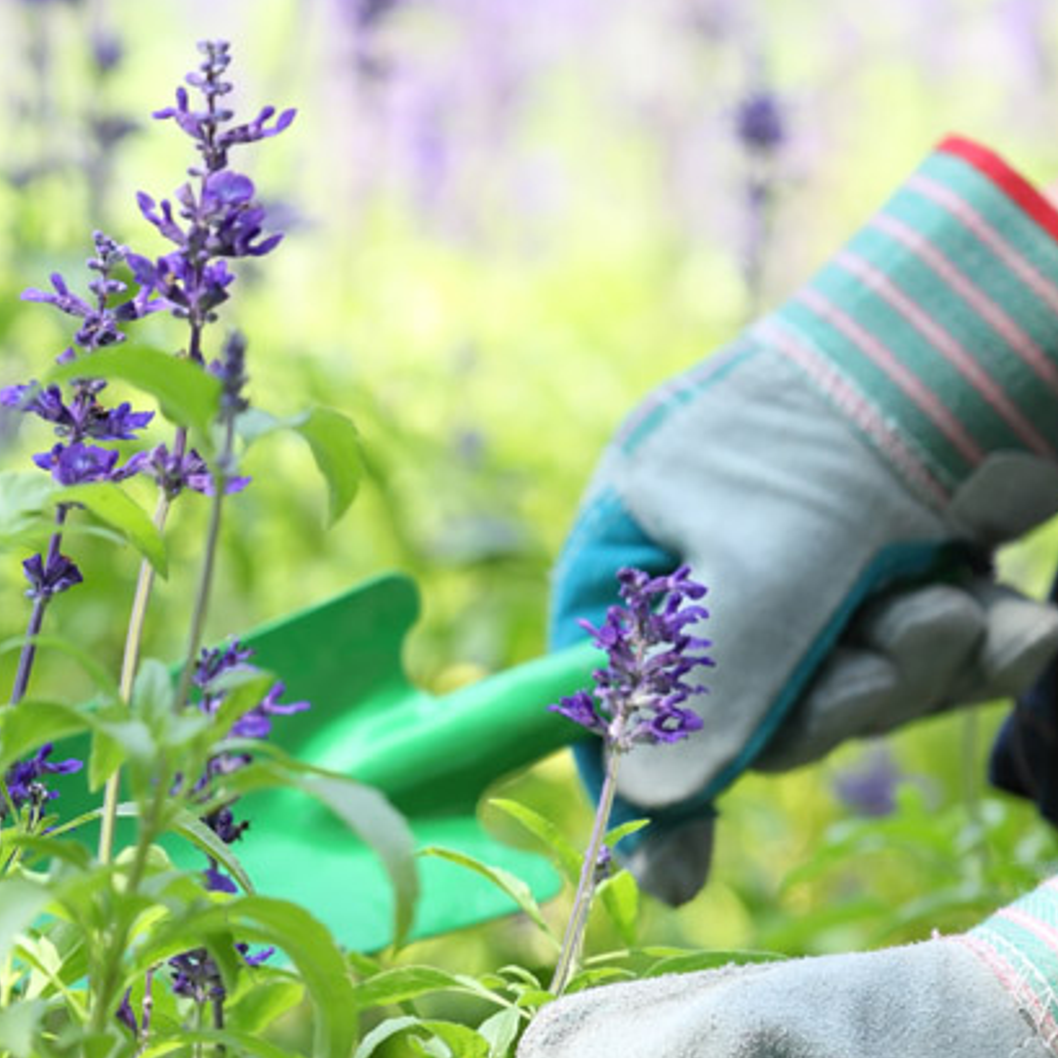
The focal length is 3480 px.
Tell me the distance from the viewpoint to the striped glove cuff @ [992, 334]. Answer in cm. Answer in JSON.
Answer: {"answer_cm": 86.3}
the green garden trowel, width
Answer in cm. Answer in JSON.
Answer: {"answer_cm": 9.1}
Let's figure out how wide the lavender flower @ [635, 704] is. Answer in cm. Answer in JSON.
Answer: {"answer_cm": 2.8}
